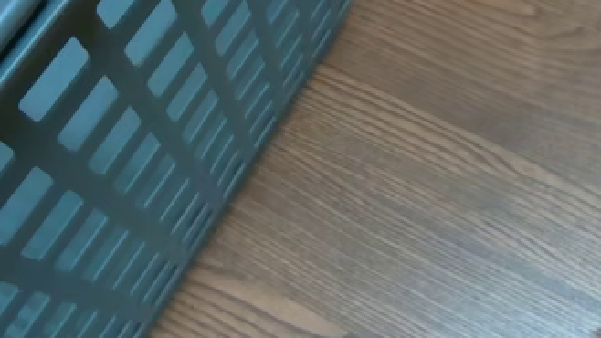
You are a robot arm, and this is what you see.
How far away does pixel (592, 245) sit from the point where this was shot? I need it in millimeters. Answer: The camera is 366 millimetres from pixel (592, 245).
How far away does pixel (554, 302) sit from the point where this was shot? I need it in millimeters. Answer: The camera is 357 millimetres from pixel (554, 302).
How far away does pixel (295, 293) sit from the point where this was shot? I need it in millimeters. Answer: The camera is 387 millimetres from pixel (295, 293).
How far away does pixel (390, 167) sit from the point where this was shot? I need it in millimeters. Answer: The camera is 409 millimetres from pixel (390, 167).
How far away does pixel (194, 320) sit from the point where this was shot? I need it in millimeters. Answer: The camera is 391 millimetres from pixel (194, 320).
